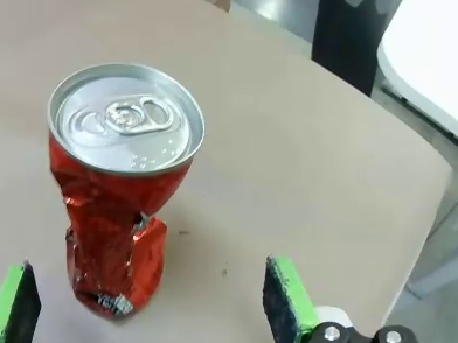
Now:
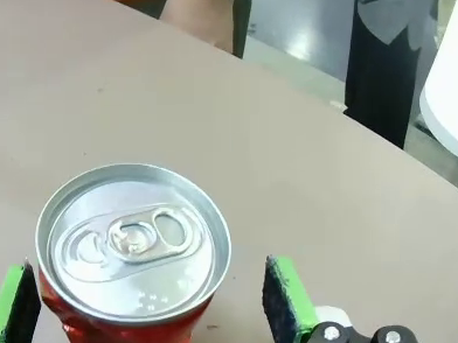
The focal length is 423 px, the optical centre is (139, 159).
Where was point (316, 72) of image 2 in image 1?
[284, 32]
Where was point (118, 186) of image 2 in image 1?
[113, 79]
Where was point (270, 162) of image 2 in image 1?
[236, 94]
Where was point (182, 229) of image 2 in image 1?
[165, 113]
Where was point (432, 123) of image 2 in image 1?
[391, 75]
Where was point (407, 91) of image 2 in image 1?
[371, 53]
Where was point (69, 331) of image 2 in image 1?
[69, 204]
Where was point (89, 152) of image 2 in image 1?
hidden
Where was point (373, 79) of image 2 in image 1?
[339, 41]
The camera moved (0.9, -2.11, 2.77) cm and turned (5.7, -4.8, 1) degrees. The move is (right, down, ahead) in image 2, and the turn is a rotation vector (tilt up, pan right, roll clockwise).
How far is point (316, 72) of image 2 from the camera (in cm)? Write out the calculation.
In image 1: (284, 32)
Lens distortion: too large to triangulate
Depth by eye ≈ 151.2 cm
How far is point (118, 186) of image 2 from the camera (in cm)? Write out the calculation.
In image 1: (113, 79)
Lens distortion: small
Corrected for the turn = (113, 79) rotated by (-5.7, 4.8, -1) degrees = (148, 122)
Shift in y = 122 − 186 = -64 px
Pixels from centre = 122 − 159 = -37 px
Depth = (focal length × move down − pixels from centre × move ahead) ÷ shift = (423 × (-2.11) − (-37) × 2.77) ÷ (-64) = (-892.53 − (-102.49)) ÷ (-64) = -790.04 ÷ (-64) = 12.3 cm
